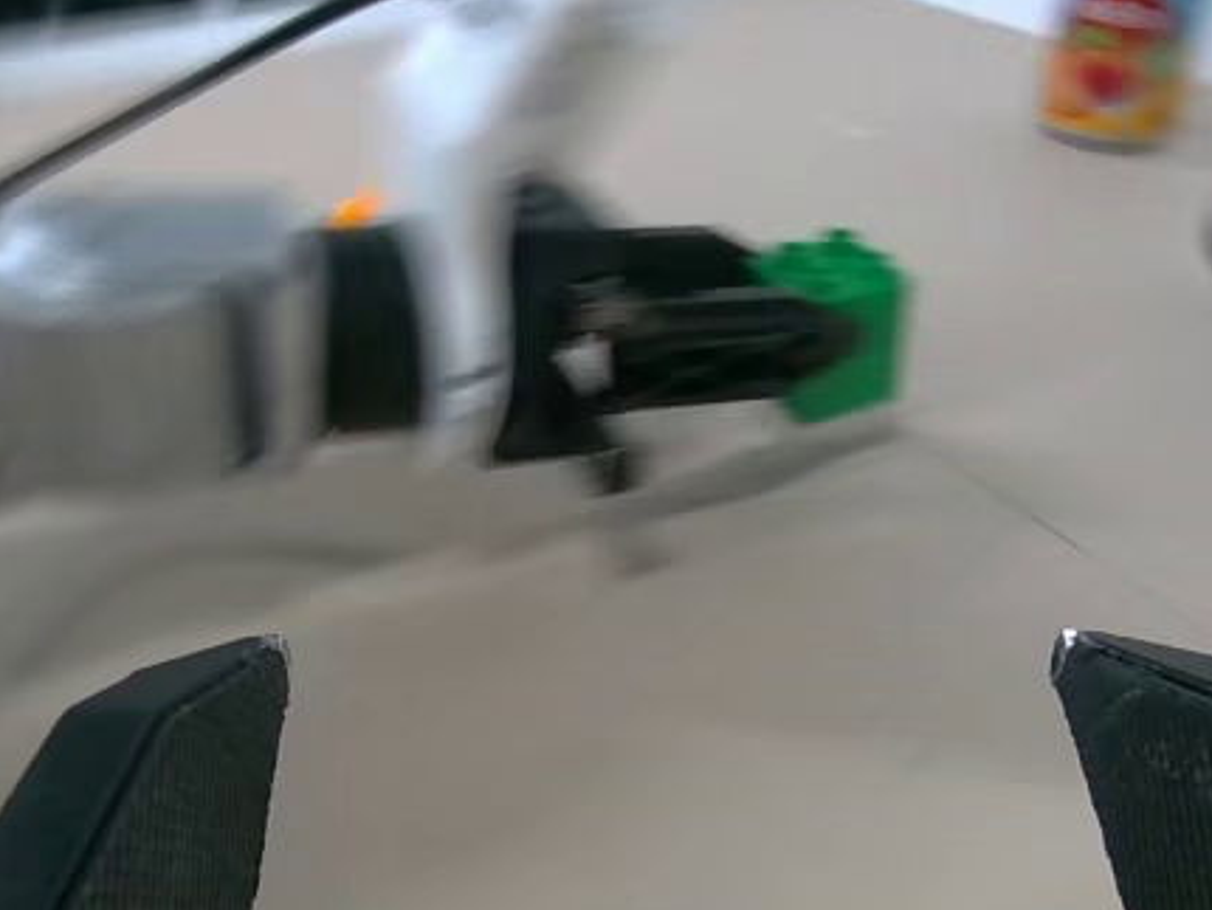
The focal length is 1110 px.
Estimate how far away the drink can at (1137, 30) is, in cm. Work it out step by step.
Actual size ≈ 6.1 cm
Edges: (1062, 8), (1194, 47)
Apparent size = √((1194 - 1062)² + (47 - 8)²) = 138 px
Distance from the camera = focal length × actual size / apparent size = 1110 × 6.1 / 138 = 49.1 cm
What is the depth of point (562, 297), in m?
0.24
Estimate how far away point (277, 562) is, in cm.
27.9
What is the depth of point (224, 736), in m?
0.09
